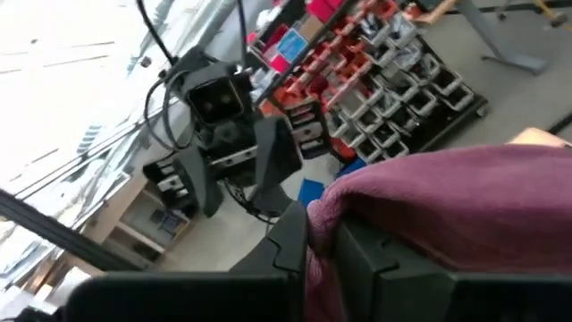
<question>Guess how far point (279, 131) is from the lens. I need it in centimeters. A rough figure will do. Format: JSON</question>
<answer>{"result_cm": 25}</answer>
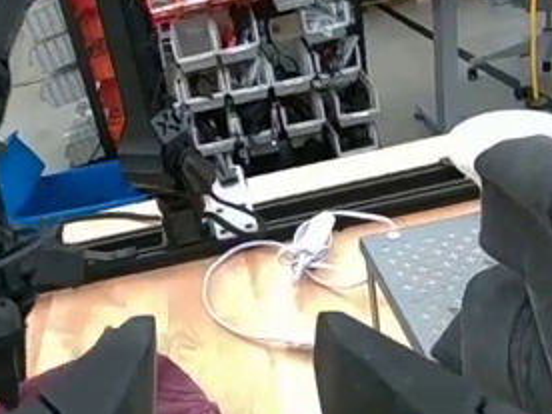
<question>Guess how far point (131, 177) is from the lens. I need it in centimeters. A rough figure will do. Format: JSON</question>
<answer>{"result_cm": 71}</answer>
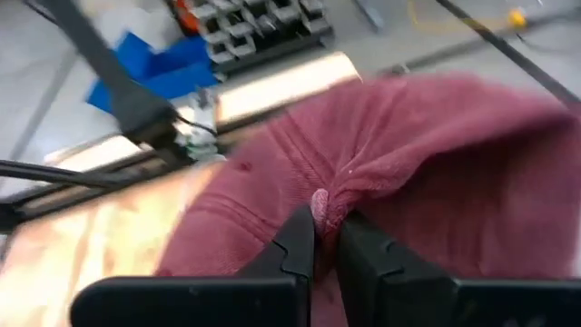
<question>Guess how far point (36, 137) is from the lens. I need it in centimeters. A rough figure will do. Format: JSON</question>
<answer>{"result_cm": 237}</answer>
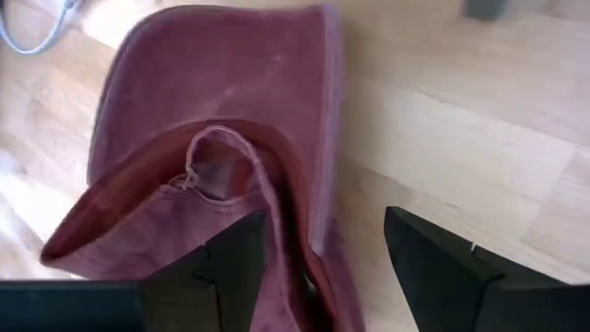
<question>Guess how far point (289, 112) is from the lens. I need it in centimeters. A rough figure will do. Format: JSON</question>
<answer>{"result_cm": 17}</answer>
